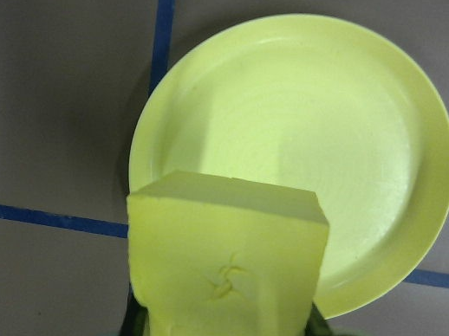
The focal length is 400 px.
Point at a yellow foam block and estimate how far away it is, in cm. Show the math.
Location: (226, 277)
Edges: (130, 271), (319, 271)
Apparent size = 319 - 130 = 189 px
Actual size: about 5.9 cm
Depth = focal length * actual size / apparent size = 400 * 5.9 / 189 = 12.5 cm
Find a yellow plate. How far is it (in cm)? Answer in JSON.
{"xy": [325, 128], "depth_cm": 23.4}
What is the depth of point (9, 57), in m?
0.25
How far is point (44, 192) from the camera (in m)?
0.27
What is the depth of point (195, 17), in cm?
23.3
